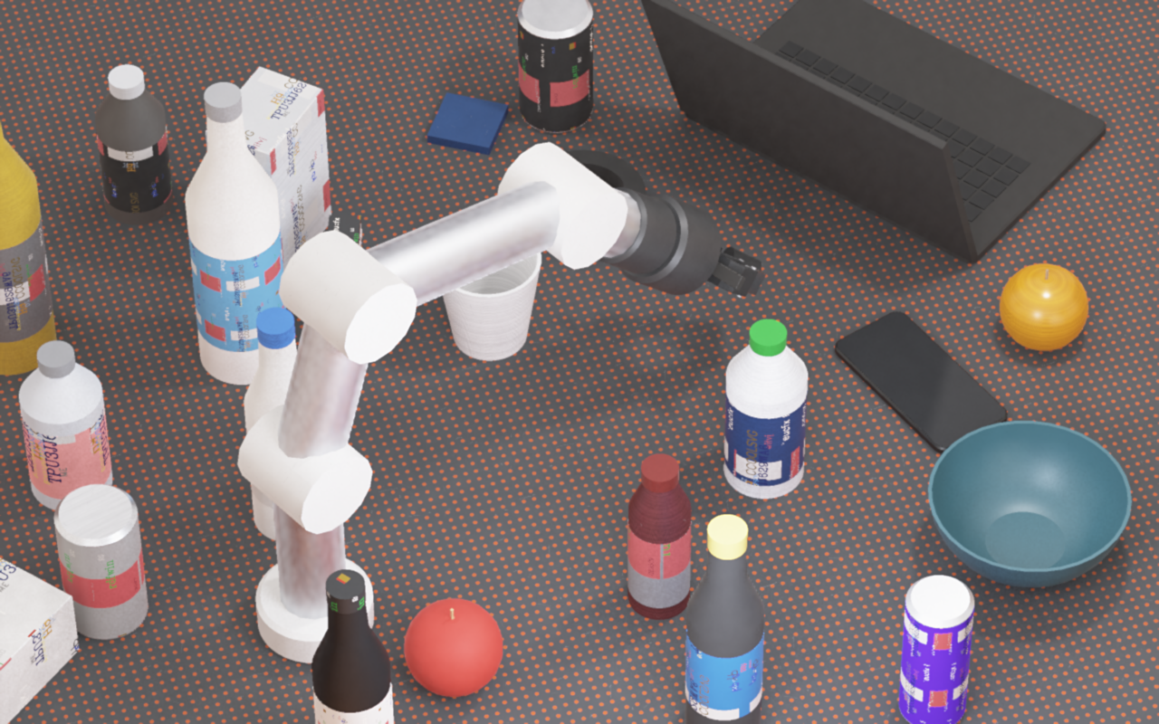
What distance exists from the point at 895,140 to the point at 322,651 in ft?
2.363

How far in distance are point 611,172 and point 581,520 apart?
0.390 metres

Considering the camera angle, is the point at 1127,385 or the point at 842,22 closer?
the point at 1127,385

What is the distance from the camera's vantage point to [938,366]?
394.5 cm

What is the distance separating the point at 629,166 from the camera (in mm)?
4092

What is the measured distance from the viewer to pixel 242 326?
12.782 feet

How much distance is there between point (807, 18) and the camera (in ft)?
13.915

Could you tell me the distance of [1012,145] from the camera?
13.534 ft

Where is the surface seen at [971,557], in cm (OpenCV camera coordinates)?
(31.4, 15.6, 373.2)

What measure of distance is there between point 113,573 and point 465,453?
0.350 m

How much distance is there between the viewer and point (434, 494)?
12.664ft

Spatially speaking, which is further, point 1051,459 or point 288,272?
point 1051,459

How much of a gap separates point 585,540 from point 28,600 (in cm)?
46.2

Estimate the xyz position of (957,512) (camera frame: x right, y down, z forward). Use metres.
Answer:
(0.310, 0.124, 3.818)

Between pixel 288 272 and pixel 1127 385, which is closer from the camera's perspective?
pixel 288 272

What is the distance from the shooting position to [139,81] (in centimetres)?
398.8

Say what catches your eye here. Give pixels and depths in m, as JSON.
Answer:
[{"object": "tile", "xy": [467, 123], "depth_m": 4.153}]

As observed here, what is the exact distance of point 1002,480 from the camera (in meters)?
3.843
